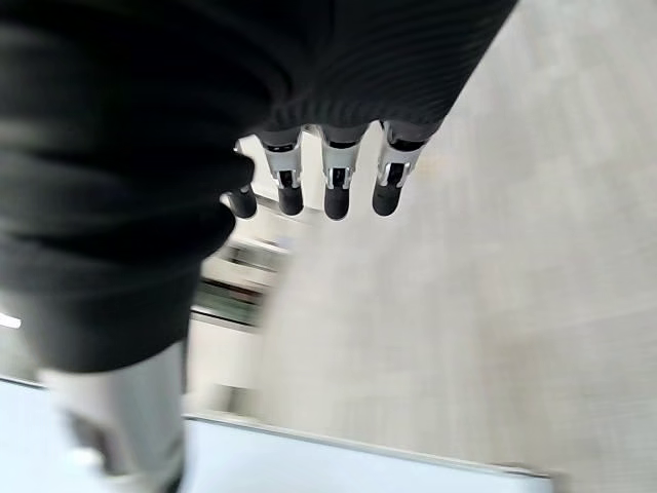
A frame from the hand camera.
Prompt: Which one is closer to the lens, the spot at pixel <211, 196> or the spot at pixel <172, 372>, in this image?
Response: spot at pixel <211, 196>

Prompt: Which one is closer to the lens, the spot at pixel <515, 334> or the spot at pixel <306, 83>, in this image?
Response: spot at pixel <306, 83>

Prompt: Which one is closer to the lens, the spot at pixel <534, 248> or the spot at pixel <366, 63>, in this image?
Response: spot at pixel <366, 63>

Prompt: Work out how far the spot at pixel <167, 374> is from the camera's viewpoint. (in centimetres) Just the number.
Response: 8.7

Prompt: What's the length of the vector from the spot at pixel <211, 196> to the spot at pixel <366, 63>? (in centimetres) Just the number.
Response: 4.6

Prompt: I need the actual distance from the spot at pixel <534, 248> to the spot at pixel <167, 374>, not the on-screen one. (in centimetres) Just the number.
Response: 96.6

Prompt: If I drew a straight line from the spot at pixel <306, 83> to the spot at pixel <515, 334>, how long would it be? (in centimetres) Just the number.
Response: 92.0

